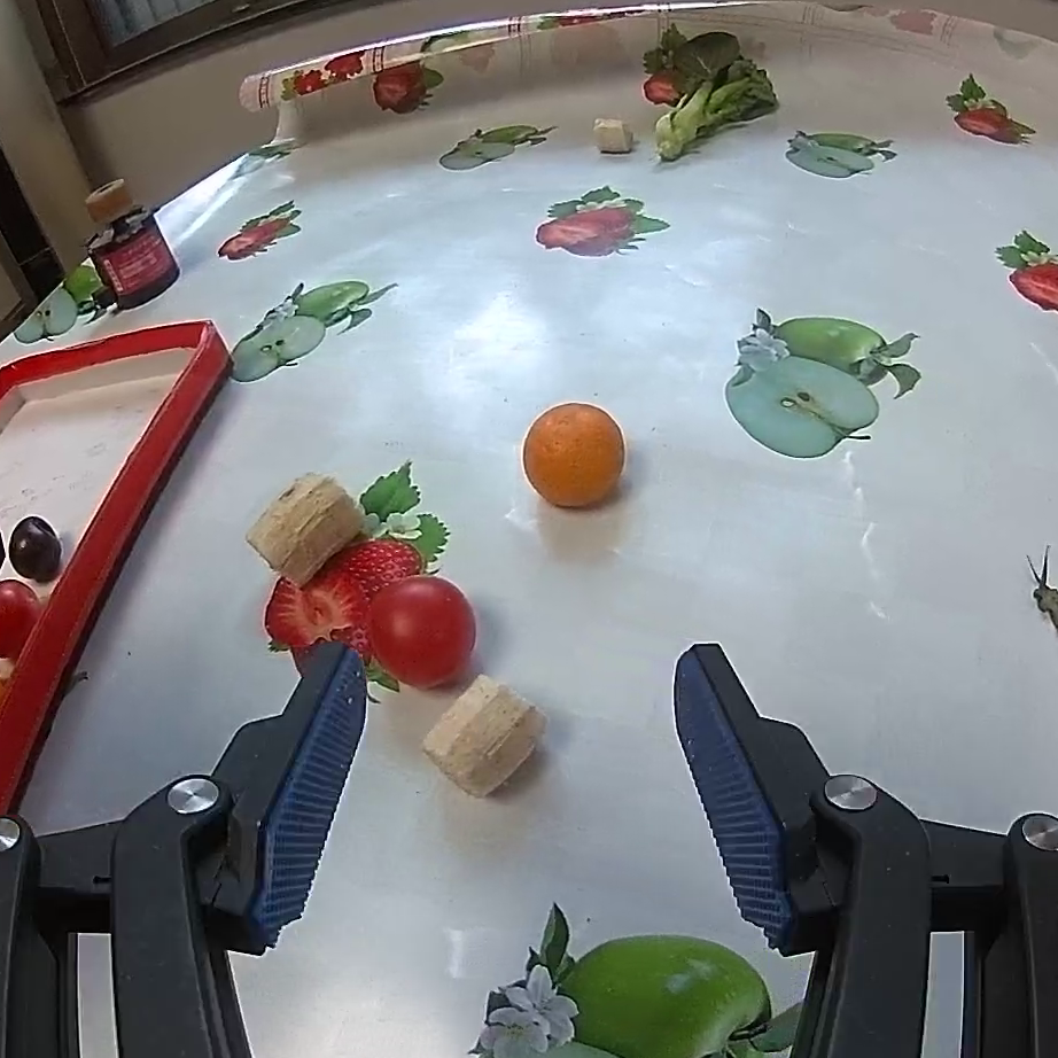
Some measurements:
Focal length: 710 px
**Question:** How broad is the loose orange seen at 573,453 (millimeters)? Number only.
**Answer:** 35

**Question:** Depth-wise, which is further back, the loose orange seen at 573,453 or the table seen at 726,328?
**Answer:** table

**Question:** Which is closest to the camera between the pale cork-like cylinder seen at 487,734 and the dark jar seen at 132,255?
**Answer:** pale cork-like cylinder

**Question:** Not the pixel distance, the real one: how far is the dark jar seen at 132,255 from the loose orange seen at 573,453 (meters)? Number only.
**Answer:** 0.392

